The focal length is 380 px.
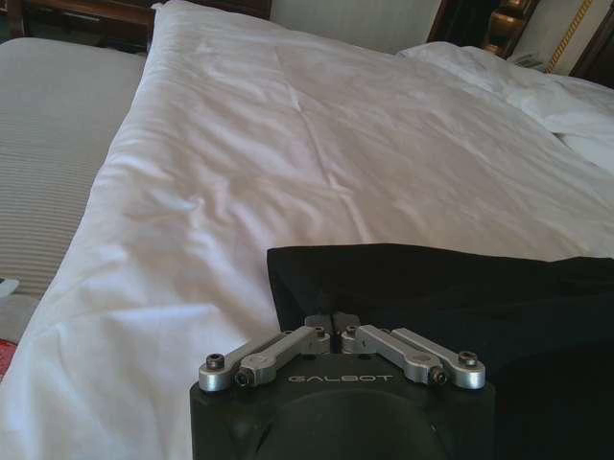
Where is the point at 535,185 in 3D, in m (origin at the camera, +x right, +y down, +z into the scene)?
(0.467, -0.103, 0.775)

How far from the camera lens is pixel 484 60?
1647 mm

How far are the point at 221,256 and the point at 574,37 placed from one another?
8.702 ft

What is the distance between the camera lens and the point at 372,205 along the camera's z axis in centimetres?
50.7

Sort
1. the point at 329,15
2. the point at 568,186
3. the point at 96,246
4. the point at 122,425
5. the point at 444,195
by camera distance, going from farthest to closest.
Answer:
the point at 329,15 → the point at 568,186 → the point at 444,195 → the point at 96,246 → the point at 122,425

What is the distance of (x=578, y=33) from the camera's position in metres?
2.119

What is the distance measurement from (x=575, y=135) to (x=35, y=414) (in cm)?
126.5

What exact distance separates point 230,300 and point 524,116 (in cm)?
119.4

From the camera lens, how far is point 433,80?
1273mm

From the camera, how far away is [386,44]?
11.562 ft

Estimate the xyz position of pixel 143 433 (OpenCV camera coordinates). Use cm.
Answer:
(-10.5, 12.5, 23.7)

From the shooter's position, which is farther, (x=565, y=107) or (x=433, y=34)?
(x=433, y=34)

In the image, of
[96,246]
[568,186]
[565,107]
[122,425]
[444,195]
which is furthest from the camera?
[565,107]

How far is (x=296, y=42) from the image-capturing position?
49.26 inches

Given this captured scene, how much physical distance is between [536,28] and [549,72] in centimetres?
36.9

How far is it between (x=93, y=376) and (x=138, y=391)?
3.4 cm

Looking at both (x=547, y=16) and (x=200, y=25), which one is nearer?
(x=200, y=25)

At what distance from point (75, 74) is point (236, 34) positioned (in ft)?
1.611

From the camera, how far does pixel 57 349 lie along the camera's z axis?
0.908ft

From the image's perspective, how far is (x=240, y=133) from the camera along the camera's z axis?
0.616 meters

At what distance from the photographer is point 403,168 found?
0.657 metres

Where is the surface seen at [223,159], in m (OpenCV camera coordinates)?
(-0.125, -0.110, 0.547)

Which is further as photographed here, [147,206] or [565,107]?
[565,107]
